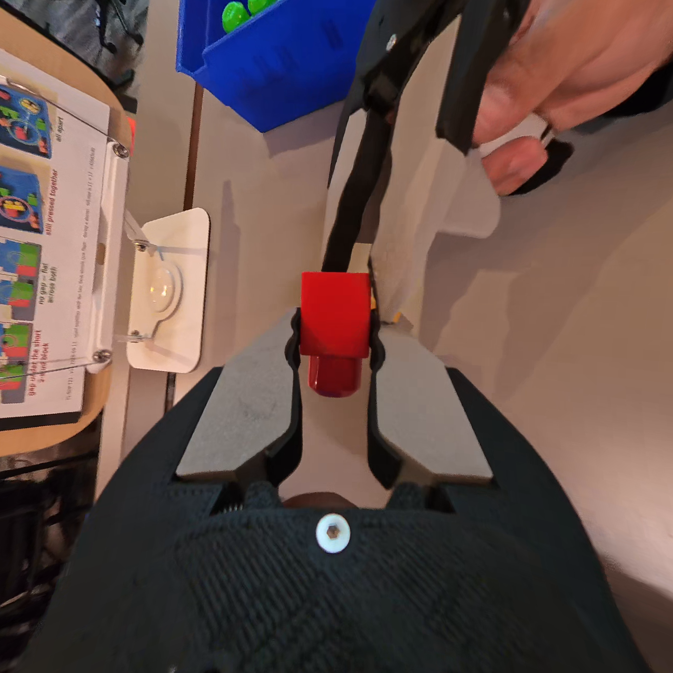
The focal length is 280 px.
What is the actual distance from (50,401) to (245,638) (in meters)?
0.294

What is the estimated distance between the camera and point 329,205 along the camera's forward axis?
155mm

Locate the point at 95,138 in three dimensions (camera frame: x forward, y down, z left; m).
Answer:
(0.255, -0.179, 0.218)

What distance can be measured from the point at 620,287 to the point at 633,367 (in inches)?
2.07

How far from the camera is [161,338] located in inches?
15.88

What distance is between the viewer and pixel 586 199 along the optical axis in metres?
0.198

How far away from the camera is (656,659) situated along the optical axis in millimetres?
166

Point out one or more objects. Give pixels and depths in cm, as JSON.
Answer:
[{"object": "wooden board", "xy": [60, 436], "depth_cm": 23.9}, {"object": "blue plastic bin", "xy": [287, 73], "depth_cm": 26.5}]

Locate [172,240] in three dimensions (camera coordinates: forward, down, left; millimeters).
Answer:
(409, -138, 237)

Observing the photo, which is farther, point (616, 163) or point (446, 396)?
point (616, 163)

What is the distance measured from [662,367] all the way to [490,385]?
0.312 feet

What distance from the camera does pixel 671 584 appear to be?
16.5 cm

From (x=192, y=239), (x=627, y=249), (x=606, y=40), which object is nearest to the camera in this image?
(x=606, y=40)

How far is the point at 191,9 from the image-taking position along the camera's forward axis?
10.72 inches

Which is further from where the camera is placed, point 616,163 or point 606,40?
point 616,163

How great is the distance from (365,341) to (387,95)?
12.0 cm

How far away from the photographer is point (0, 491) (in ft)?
4.550

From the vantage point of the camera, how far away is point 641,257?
18.3 centimetres
